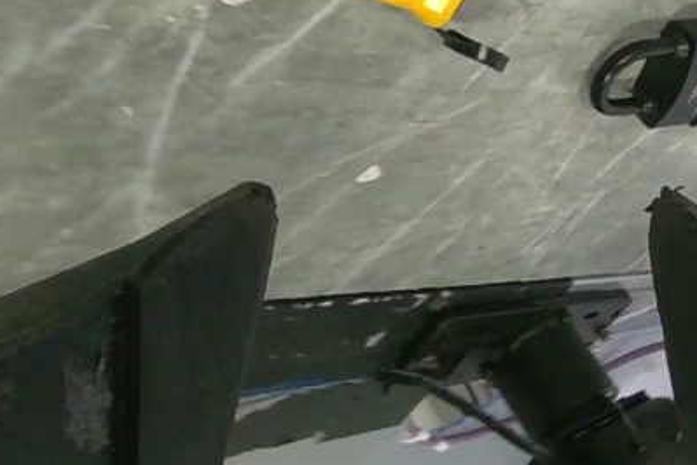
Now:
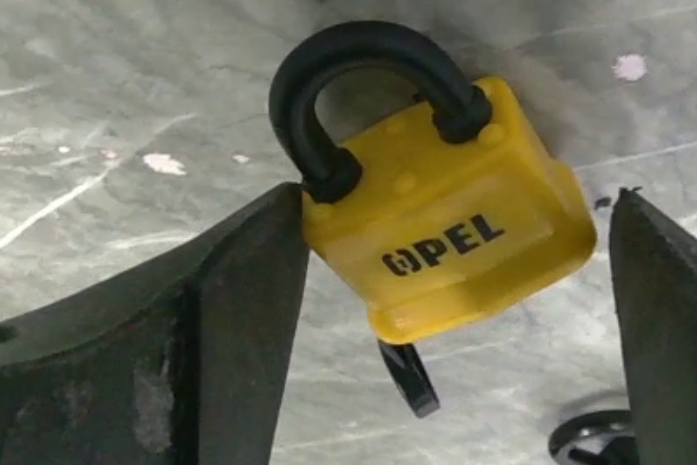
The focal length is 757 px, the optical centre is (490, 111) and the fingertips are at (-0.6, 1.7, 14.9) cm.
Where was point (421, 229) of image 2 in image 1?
out of view
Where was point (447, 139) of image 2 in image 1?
out of view
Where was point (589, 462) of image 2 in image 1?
[626, 103]
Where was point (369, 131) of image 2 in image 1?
out of view
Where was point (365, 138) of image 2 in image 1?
out of view
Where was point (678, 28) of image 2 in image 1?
out of view
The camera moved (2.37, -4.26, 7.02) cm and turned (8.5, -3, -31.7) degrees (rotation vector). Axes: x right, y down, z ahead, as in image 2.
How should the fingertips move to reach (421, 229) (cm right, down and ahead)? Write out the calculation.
Match in image 1: out of view, so can't triangulate
Estimated depth ≈ 13.2 cm
Right of the camera = (x - centre x) * depth / focal length = (421 - 490) * 13.2 / 757 = -1.2 cm
Down from the camera = (y - centre y) * depth / focal length = (229 - 111) * 13.2 / 757 = 2.1 cm
Offset = (right, down, depth) - fingertips = (-1.2, 2.1, 13.2) - (-0.6, 1.7, 14.9) = (-0.6, 0.4, -1.7) cm
Would closing now pinch that exact spot? maybe
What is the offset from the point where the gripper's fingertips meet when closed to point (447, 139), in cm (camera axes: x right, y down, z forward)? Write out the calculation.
Match in image 1: out of view, so can't triangulate
Estimated depth ≈ 12.9 cm
Right of the camera = (x - centre x) * depth / focal length = (447 - 490) * 12.9 / 757 = -0.7 cm
Down from the camera = (y - centre y) * depth / focal length = (139 - 111) * 12.9 / 757 = 0.5 cm
Offset = (right, down, depth) - fingertips = (-0.7, 0.5, 12.9) - (-0.6, 1.7, 14.9) = (-0.1, -1.2, -2.0) cm
Would closing now pinch that exact spot? no
